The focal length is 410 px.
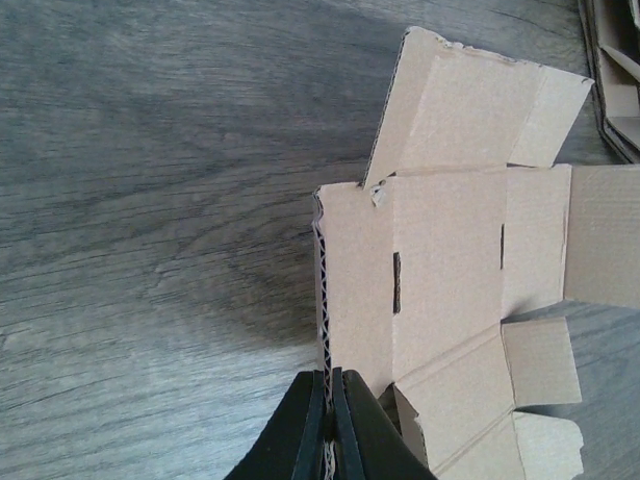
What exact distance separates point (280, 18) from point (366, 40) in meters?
0.054

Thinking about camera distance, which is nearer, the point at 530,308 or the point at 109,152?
the point at 109,152

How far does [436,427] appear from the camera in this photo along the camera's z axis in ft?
0.660

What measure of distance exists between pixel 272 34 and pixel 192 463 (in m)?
0.216

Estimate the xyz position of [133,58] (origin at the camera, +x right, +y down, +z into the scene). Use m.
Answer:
(-0.085, -0.083, 0.188)

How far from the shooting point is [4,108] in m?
0.166

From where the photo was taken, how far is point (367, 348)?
0.162 m

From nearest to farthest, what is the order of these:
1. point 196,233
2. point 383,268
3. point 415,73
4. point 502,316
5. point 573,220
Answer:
point 415,73, point 383,268, point 196,233, point 502,316, point 573,220

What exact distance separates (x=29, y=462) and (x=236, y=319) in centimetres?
9.7

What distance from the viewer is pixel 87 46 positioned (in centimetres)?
18.0

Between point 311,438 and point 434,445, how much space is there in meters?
0.163

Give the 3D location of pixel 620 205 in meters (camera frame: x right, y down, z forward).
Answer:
(0.192, -0.022, 0.255)

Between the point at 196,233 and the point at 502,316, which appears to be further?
the point at 502,316

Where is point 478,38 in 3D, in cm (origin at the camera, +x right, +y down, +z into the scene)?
(11.0, -14.0, 28.1)

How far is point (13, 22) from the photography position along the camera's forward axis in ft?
0.557

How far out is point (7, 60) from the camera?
16.8 centimetres

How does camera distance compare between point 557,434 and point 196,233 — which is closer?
point 196,233

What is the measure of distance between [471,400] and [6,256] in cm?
23.4

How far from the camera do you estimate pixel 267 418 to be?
0.200 meters

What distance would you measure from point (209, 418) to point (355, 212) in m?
0.120

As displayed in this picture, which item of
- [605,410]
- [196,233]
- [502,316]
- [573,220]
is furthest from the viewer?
[605,410]

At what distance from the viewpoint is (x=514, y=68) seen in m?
0.192

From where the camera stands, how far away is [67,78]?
17.6 centimetres
